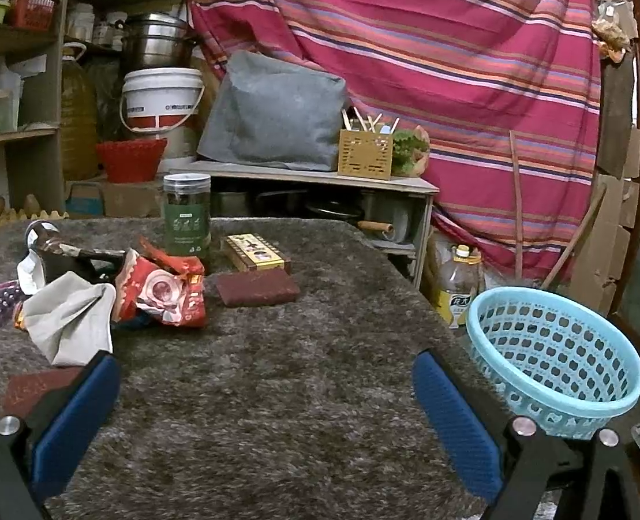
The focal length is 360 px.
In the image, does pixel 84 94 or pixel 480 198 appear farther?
pixel 480 198

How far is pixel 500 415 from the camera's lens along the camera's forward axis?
0.246ft

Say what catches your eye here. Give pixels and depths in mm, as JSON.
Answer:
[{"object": "tissue", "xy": [69, 318], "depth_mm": 229}]

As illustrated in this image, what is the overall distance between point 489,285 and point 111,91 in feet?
5.78

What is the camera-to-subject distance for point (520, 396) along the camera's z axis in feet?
0.87

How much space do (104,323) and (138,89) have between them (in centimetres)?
107.4

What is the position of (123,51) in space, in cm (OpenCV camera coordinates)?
(-68.5, -76.3, 97.8)

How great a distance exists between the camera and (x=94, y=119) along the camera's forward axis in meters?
0.98

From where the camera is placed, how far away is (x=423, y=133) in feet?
3.81

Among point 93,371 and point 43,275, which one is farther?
point 43,275

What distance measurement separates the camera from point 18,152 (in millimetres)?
779

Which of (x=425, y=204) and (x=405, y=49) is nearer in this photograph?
(x=425, y=204)

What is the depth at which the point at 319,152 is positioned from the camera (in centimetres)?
100.3

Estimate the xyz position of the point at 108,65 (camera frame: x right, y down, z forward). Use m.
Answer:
(-0.772, -0.740, 1.016)

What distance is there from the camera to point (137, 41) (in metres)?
0.94

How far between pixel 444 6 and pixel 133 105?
4.011 ft

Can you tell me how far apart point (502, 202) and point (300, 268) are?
4.082ft

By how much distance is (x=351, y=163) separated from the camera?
0.97 meters
